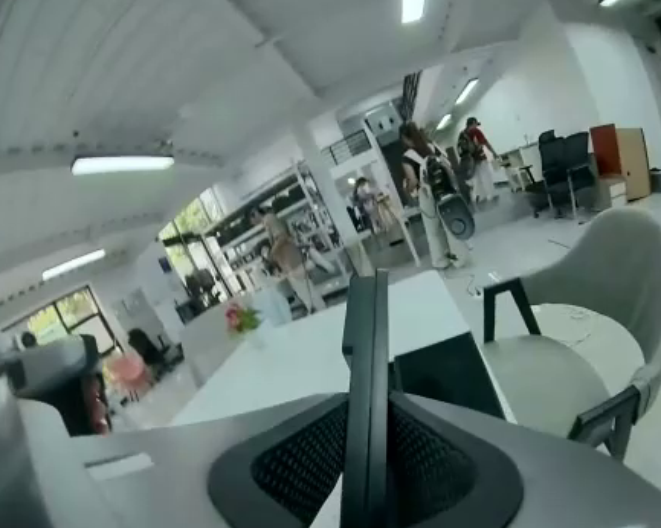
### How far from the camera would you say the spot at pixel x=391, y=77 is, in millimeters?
2819

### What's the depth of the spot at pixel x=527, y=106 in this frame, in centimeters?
252.1

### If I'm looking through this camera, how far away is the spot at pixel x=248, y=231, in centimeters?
367.4

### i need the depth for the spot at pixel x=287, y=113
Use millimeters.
3330

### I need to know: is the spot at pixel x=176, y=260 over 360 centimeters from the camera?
Yes

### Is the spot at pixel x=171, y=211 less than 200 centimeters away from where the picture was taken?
No

